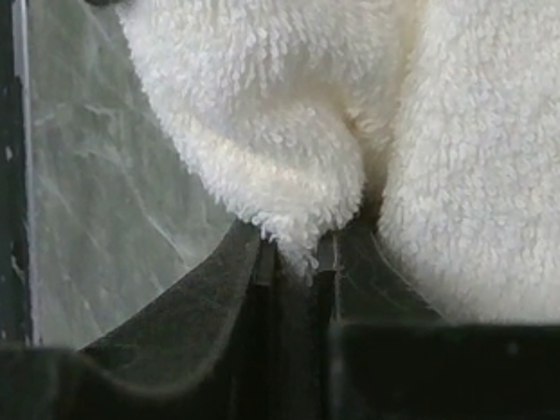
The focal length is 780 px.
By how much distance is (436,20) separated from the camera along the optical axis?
4.34 inches

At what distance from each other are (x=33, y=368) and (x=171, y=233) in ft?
0.629

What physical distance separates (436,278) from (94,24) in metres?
0.168

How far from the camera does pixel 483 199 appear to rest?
0.110m

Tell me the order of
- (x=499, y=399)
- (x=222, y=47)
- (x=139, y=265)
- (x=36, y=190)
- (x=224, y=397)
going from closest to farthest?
(x=499, y=399) → (x=224, y=397) → (x=222, y=47) → (x=139, y=265) → (x=36, y=190)

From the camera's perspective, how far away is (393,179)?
0.121 meters

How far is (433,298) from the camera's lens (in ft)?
0.393

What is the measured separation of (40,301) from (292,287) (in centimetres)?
22.9

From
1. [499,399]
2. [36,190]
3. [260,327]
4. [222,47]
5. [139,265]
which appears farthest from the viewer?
[36,190]

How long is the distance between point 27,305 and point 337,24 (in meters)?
0.239

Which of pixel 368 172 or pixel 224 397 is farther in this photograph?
pixel 368 172

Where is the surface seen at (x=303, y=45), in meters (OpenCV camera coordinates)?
(0.003, -0.024, 0.112)

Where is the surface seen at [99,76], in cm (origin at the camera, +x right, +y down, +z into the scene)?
(-5.6, -4.2, 24.8)

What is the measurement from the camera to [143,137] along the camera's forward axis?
9.15 inches

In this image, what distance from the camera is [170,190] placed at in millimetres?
224

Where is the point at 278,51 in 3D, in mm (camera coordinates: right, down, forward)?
(0, -23, 111)

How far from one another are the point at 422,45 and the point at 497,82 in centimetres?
1.4

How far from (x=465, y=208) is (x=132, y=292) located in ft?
0.515

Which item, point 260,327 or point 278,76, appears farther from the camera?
point 278,76

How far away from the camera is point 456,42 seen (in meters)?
0.108

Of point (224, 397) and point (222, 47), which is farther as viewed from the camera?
point (222, 47)

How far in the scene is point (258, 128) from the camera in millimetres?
116

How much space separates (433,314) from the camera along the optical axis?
0.290 ft
